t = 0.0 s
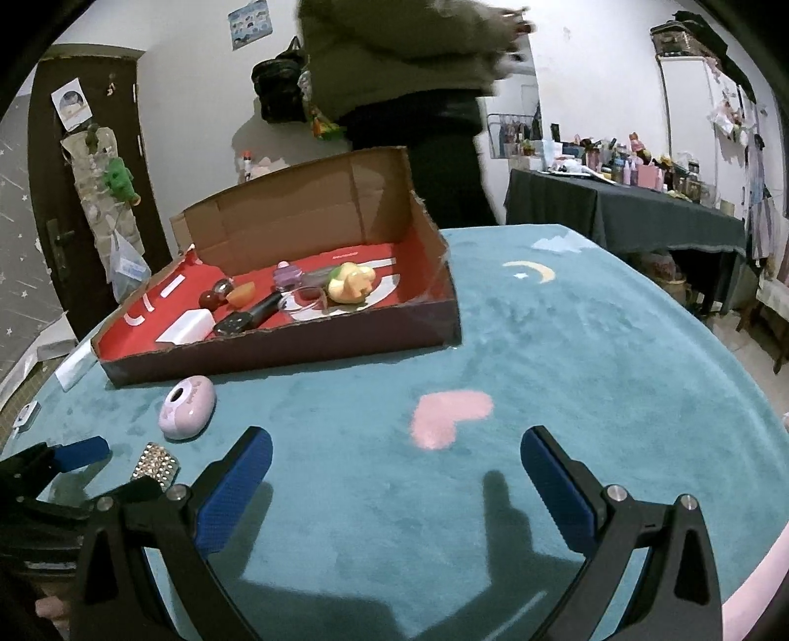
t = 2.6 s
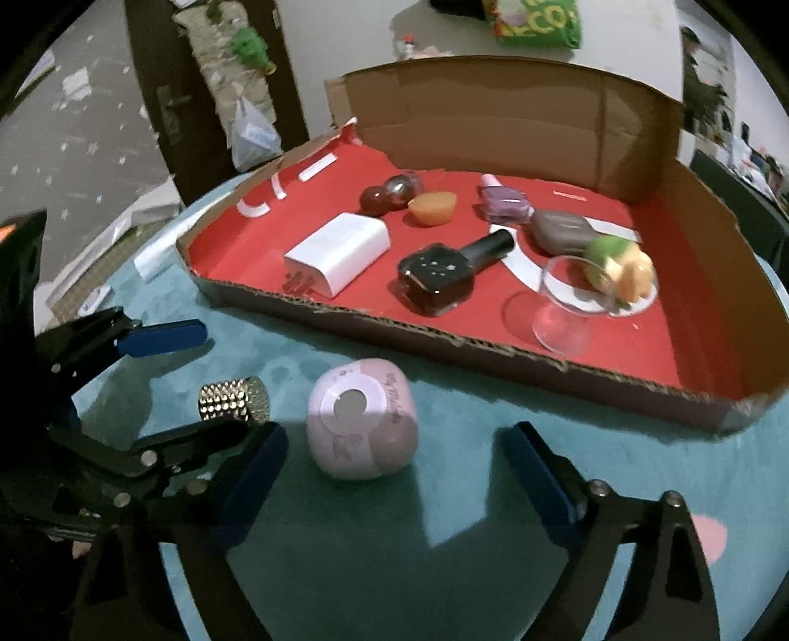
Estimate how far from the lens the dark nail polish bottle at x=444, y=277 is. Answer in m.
I'd say 0.152 m.
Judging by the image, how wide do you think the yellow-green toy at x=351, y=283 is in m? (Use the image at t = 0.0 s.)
About 0.039 m across.
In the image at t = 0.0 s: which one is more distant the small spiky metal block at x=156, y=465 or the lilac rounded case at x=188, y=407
the lilac rounded case
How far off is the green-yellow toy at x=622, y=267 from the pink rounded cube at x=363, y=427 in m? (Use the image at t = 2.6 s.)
0.157 m or so.
